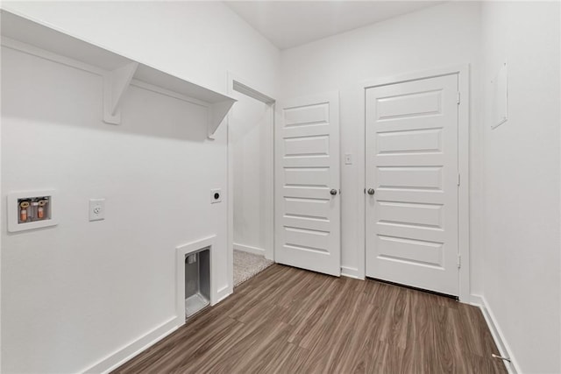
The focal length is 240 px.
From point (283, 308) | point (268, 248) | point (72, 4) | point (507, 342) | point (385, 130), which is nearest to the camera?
point (72, 4)

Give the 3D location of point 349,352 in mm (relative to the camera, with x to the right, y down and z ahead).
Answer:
(446, 1073, 1533)

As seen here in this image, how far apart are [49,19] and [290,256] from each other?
8.88ft

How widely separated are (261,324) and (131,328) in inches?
34.5

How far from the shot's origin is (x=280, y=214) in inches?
116

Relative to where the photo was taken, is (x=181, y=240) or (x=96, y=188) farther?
(x=181, y=240)

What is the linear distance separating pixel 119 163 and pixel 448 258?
2731 millimetres

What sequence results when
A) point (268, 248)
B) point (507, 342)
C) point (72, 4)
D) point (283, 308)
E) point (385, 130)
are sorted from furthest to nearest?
point (268, 248) → point (385, 130) → point (283, 308) → point (507, 342) → point (72, 4)

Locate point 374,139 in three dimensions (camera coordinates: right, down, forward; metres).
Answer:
(0.97, -0.49, 2.45)

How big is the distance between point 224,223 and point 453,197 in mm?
2091

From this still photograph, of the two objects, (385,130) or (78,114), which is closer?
(78,114)

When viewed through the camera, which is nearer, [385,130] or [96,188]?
[96,188]

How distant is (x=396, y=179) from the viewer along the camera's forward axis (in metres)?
2.36

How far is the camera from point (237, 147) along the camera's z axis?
3500 mm

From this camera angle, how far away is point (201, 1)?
1897 mm

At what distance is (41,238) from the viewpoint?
1135mm

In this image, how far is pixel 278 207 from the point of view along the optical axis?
296 cm

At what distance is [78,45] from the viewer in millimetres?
1078

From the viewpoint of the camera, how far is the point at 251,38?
8.17ft

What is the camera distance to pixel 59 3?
3.81 feet

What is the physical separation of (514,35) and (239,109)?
2.84 m

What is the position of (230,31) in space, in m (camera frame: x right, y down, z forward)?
(-0.47, -1.45, 2.21)

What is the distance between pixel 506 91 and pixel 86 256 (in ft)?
8.64
